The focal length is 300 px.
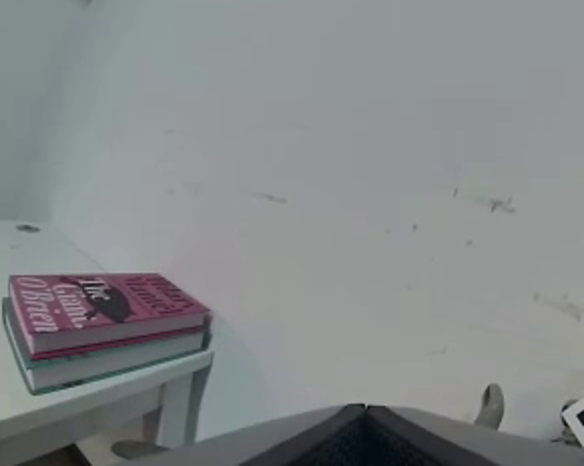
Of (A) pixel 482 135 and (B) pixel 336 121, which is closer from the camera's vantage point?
(A) pixel 482 135

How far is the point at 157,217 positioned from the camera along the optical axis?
57.1cm

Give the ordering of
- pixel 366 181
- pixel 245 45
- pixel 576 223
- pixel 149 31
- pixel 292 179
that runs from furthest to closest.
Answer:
pixel 149 31
pixel 245 45
pixel 292 179
pixel 366 181
pixel 576 223

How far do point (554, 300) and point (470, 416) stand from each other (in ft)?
0.527

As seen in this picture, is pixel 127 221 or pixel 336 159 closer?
pixel 336 159

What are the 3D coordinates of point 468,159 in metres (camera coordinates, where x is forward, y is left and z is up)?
(0.290, -0.188, 0.084)

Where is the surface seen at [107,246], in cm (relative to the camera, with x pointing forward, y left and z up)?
(67.9, 42.5, -2.4)

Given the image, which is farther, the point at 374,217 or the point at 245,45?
the point at 245,45

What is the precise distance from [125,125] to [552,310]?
858 mm

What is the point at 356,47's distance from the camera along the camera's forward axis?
1.241 feet

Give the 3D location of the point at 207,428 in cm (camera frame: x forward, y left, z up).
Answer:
(47.8, 16.1, -33.4)

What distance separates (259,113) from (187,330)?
336 mm

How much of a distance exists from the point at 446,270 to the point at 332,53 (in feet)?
1.089

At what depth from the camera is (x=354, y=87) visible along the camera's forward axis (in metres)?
0.374

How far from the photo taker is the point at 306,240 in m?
0.392

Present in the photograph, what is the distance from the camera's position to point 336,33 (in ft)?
1.308

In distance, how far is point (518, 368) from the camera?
239 mm

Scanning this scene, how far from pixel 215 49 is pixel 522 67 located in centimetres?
50.5

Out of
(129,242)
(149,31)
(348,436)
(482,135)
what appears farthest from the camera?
(149,31)

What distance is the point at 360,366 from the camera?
0.337 metres

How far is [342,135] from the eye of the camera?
0.377m

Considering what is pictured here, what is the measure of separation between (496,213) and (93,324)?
46.8cm

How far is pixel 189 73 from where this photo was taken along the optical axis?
567 millimetres
